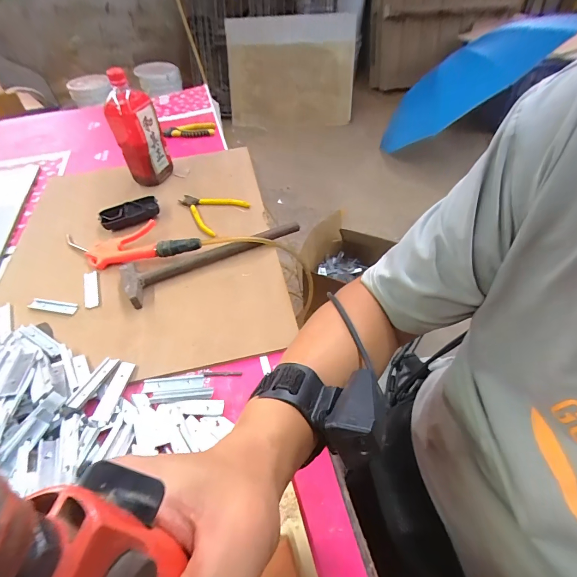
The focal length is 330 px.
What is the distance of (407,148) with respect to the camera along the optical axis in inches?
69.08

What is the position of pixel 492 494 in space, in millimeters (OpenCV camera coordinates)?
(179, 180, 288)

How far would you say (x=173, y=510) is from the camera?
0.453ft

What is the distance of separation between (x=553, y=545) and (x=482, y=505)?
0.062m

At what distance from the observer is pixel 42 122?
3.041 ft

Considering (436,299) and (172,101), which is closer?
(436,299)

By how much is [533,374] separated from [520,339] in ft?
0.090

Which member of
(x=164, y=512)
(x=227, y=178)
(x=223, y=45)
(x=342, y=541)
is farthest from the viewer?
(x=223, y=45)

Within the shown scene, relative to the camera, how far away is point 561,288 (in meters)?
0.219

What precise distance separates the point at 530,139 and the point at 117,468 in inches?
11.63

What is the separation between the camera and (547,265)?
8.86 inches

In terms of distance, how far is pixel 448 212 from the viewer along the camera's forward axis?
277mm

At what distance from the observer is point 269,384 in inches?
9.52

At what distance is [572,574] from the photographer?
0.221 meters

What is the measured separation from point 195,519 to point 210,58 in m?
2.396

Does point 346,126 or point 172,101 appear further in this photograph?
point 346,126

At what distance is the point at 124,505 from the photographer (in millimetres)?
113

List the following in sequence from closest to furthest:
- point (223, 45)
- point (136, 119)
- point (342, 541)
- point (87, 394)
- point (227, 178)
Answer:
point (342, 541) < point (87, 394) < point (136, 119) < point (227, 178) < point (223, 45)

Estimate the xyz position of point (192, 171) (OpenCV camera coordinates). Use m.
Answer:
(-0.212, -0.259, 0.725)

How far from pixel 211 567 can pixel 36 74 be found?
2.774 metres

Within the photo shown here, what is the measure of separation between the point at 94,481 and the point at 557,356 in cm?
28.5

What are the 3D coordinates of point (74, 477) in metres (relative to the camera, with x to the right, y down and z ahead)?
(-0.221, 0.196, 0.340)

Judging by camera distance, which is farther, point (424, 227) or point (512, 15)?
point (512, 15)
